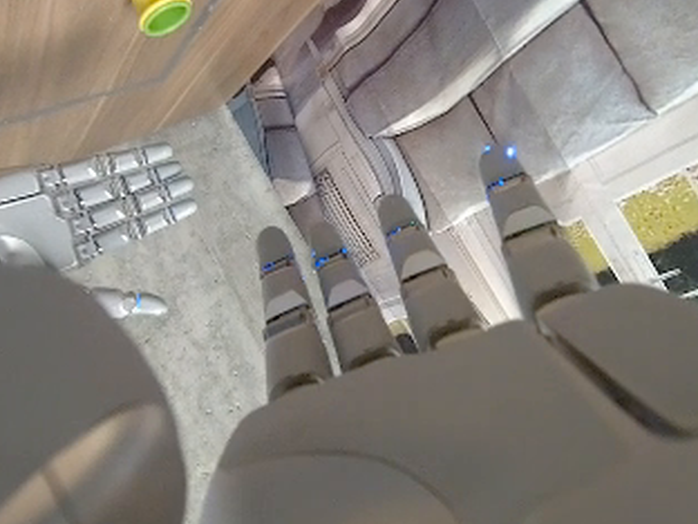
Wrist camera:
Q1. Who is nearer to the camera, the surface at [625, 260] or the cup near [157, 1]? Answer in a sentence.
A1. The nearer one is the cup near [157, 1].

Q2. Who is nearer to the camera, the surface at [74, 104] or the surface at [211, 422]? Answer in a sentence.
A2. The nearer one is the surface at [74, 104].

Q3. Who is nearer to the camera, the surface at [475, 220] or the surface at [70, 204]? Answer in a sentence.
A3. The nearer one is the surface at [70, 204].

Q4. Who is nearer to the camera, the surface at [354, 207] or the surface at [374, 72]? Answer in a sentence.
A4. The nearer one is the surface at [374, 72].

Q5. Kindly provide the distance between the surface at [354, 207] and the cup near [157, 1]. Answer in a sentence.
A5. I get 511 millimeters.

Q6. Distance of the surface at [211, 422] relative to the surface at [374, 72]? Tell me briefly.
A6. Around 613 millimeters.

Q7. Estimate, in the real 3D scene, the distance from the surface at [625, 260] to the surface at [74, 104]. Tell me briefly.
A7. Around 700 millimeters, point to point.

